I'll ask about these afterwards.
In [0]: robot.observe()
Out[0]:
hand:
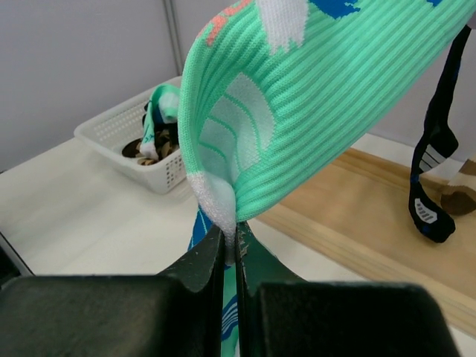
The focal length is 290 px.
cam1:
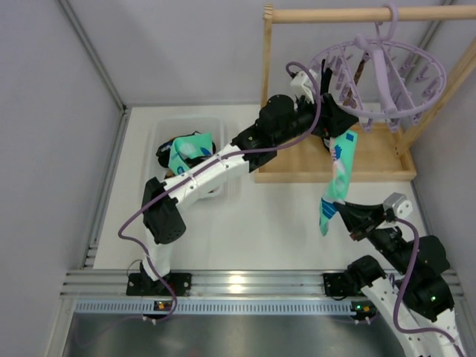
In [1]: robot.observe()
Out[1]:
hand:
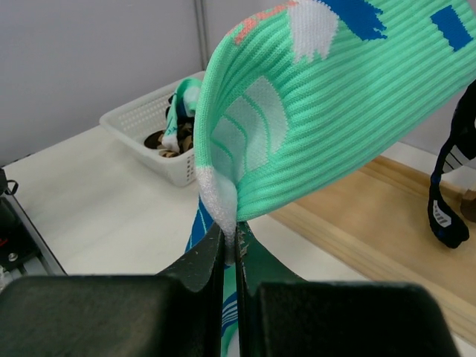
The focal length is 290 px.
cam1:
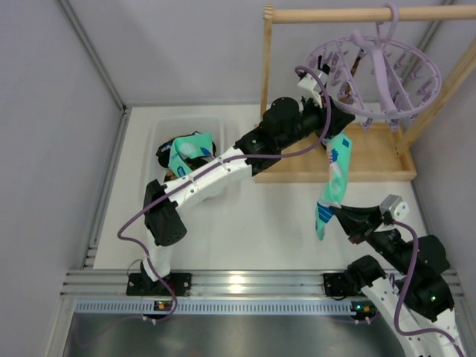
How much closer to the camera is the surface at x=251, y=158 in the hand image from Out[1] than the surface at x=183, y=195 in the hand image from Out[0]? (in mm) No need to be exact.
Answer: 465 millimeters
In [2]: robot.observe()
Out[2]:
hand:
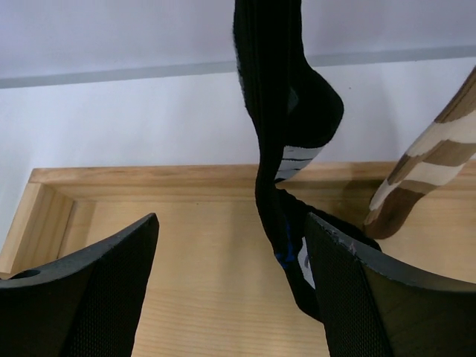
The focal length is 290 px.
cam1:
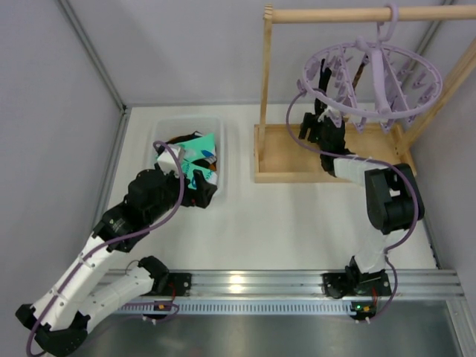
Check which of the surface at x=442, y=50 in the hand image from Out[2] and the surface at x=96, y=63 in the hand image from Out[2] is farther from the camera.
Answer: The surface at x=96, y=63 in the hand image from Out[2]
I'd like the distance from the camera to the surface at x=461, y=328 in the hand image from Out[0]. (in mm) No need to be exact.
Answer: 374 millimeters
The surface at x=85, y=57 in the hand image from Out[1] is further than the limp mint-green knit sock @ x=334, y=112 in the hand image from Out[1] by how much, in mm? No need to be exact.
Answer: 661 millimeters
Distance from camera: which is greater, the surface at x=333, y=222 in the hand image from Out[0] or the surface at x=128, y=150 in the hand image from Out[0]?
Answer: The surface at x=128, y=150 in the hand image from Out[0]
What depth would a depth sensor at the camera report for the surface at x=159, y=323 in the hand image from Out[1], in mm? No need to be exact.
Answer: 31 millimeters
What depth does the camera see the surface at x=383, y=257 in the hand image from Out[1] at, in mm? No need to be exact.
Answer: 408 millimeters
